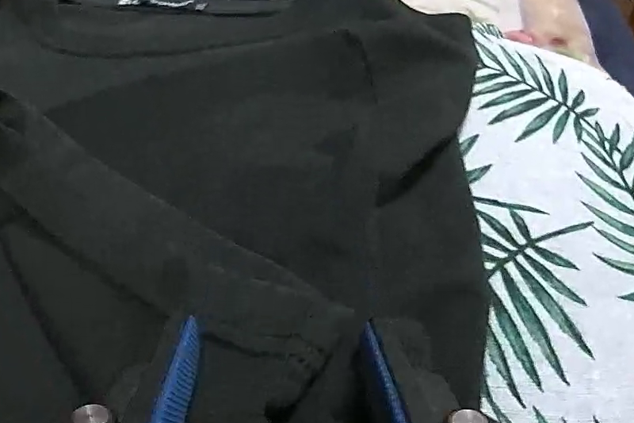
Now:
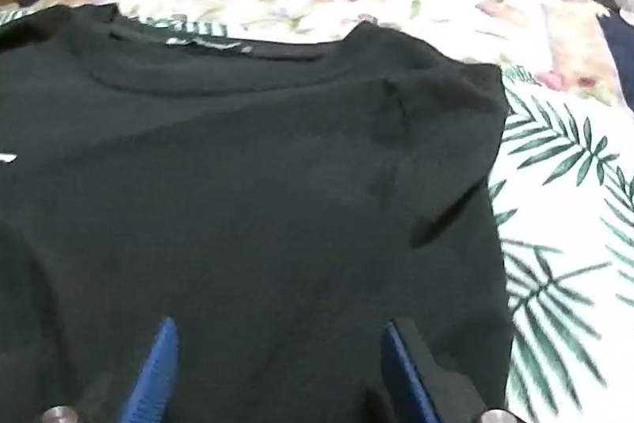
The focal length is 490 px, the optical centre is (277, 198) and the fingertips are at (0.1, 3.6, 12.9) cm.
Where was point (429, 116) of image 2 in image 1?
[393, 68]
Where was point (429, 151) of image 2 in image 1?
[394, 104]
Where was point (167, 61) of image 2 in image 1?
[118, 23]
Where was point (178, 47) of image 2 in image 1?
[129, 7]
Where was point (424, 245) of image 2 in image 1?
[391, 204]
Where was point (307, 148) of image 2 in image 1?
[264, 106]
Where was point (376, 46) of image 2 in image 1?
out of view
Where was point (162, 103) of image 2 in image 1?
[111, 65]
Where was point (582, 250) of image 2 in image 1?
[562, 209]
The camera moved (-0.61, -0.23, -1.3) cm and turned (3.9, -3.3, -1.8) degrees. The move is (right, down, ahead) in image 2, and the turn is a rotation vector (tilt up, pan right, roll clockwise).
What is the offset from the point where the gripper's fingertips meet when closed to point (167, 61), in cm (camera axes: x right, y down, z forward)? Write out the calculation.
Same point in image 1: (118, 23)
Lens distortion: too large to triangulate
Depth by eye ~ 26.4 cm
Right of the camera ~ -6.2 cm
Down from the camera ~ -7.7 cm
Offset = (right, down, depth) - fingertips = (-6.2, -7.7, 26.4) - (0.1, 3.6, 12.9) = (-6.3, -11.3, 13.5) cm
Is that point where the fingertips would close? no
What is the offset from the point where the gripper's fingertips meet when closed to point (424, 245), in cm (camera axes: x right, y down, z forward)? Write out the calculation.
Same point in image 1: (391, 204)
Lens distortion: small
Corrected for the turn = (391, 204) rotated by (-3.9, 3.3, 1.8) degrees = (421, 242)
Disparity in x = 421 - 424 = -3 px, too small to triangulate
Depth by eye ~ 16.6 cm
Right of the camera ~ 5.2 cm
Down from the camera ~ 1.6 cm
Offset = (right, down, depth) - fingertips = (5.2, 1.6, 16.6) - (0.1, 3.6, 12.9) = (5.1, -2.0, 3.7) cm
Is that point where the fingertips would close? no
